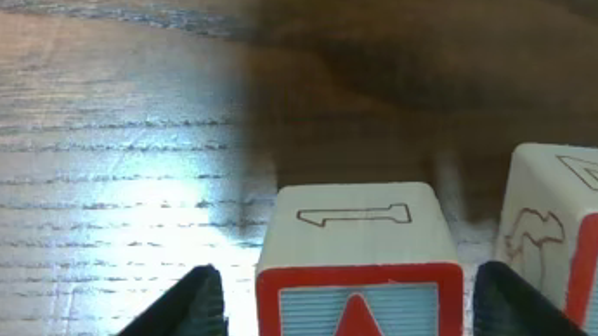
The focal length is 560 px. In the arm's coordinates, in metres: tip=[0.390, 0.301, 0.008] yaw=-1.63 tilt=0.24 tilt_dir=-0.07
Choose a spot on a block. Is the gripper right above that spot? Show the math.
Block: pixel (359, 271)
Going straight down, the gripper lands at: (340, 307)
Offset right in the image ≈ 0.002 m
Offset up in the image ≈ 0.014 m
Image right, in the arm's axes = (cos(yaw), sin(yaw)) = (cos(-1.63), sin(-1.63)) = (-0.059, -0.998)
Image up, in the arm's axes = (-sin(yaw), cos(yaw)) = (0.998, -0.059)
Move = offset right · image right + offset up · image up = 0.002 · (-0.059, -0.998) + 0.014 · (0.998, -0.059) = (0.014, -0.003) m
Target = tip + move = (0.390, 0.301) + (0.014, -0.003) = (0.404, 0.298) m
Distance to move = √(0.014² + (-0.003)²) = 0.014 m
Lined up (within 0.02 m)? 0.014 < 0.02, so yes
